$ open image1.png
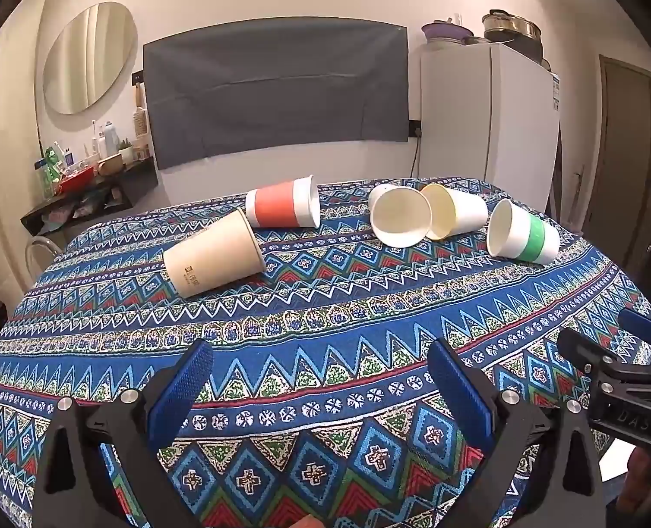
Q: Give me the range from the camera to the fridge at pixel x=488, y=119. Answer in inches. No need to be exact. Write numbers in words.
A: Twenty-eight inches.
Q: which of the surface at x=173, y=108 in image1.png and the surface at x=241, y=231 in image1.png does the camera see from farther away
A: The surface at x=173, y=108 in image1.png.
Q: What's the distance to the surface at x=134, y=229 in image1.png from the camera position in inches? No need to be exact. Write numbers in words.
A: Fifteen inches.
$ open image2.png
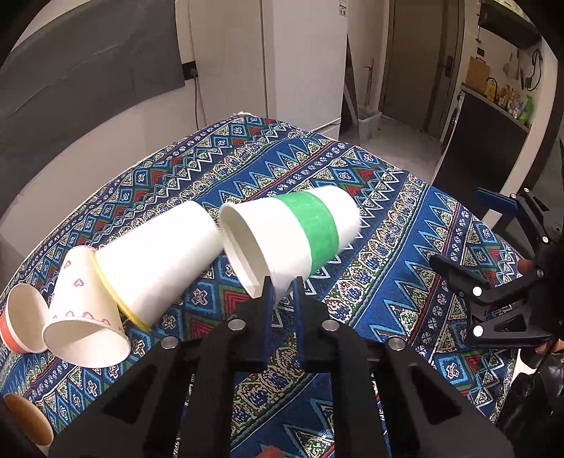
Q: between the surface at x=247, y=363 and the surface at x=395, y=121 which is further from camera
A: The surface at x=395, y=121.
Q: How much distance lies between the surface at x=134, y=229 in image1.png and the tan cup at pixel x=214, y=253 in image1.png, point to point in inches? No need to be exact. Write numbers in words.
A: Twelve inches.
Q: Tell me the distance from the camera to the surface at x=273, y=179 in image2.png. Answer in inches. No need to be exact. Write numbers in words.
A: Ten inches.
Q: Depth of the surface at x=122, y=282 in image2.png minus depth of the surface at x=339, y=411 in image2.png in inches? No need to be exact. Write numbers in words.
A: Two inches.
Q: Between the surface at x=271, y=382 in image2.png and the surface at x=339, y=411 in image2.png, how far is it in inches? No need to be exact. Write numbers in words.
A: Four inches.
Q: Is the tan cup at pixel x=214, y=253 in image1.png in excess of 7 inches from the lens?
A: Yes.
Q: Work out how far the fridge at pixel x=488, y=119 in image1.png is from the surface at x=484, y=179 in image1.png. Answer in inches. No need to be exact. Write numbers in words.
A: Nine inches.
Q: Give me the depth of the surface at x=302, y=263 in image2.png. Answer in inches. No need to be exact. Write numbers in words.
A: Five inches.
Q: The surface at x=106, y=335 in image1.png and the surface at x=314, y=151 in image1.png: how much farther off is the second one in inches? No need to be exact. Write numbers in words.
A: Thirty-five inches.
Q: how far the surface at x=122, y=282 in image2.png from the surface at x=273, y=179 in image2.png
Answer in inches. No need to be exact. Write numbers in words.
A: Eight inches.
